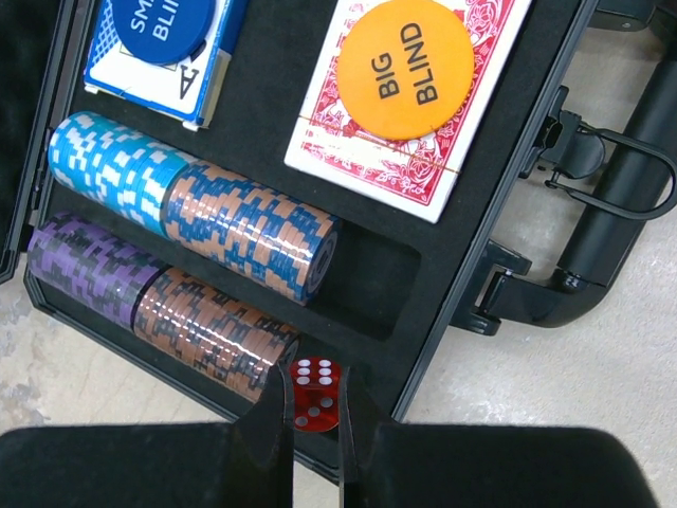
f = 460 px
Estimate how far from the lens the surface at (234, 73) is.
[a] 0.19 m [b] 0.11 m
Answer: a
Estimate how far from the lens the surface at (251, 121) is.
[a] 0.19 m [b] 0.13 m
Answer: a
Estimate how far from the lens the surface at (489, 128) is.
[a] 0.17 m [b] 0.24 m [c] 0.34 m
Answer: a
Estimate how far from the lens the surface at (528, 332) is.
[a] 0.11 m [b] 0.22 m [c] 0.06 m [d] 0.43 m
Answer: b
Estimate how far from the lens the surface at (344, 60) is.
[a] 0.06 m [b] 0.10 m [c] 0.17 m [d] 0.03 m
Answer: c
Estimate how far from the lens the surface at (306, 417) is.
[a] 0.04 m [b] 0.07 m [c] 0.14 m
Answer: c
